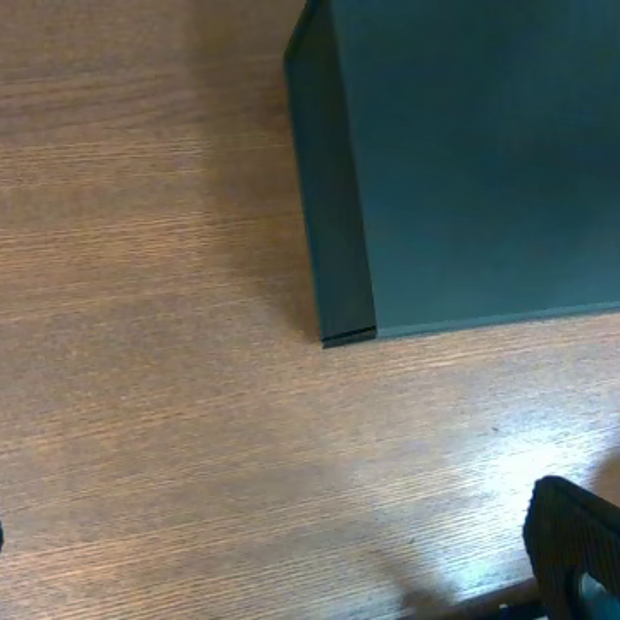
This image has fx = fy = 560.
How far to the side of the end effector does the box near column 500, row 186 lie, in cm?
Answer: right 11.5 cm
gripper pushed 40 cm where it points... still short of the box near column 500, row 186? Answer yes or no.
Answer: no
